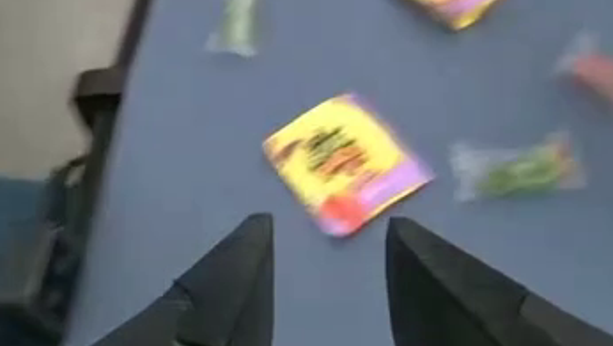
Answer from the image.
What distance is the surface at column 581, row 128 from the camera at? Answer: The depth is 38.3 cm.
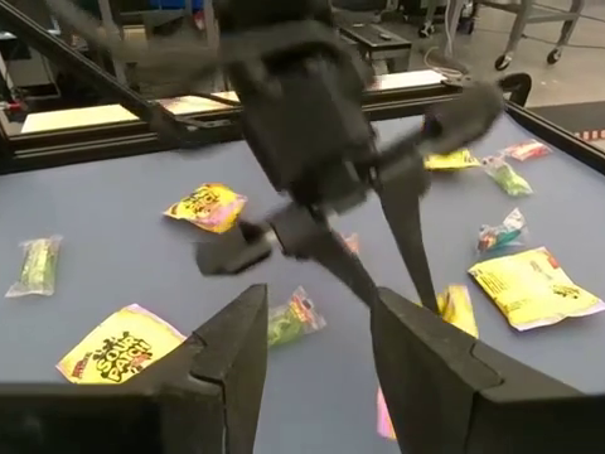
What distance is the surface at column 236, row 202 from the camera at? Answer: The depth is 42.7 cm.
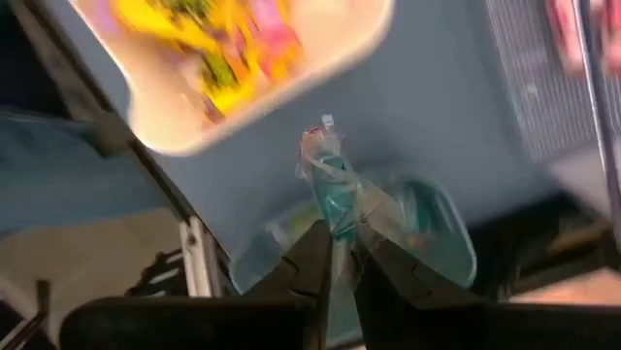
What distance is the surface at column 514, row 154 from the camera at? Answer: The depth is 23.6 cm.
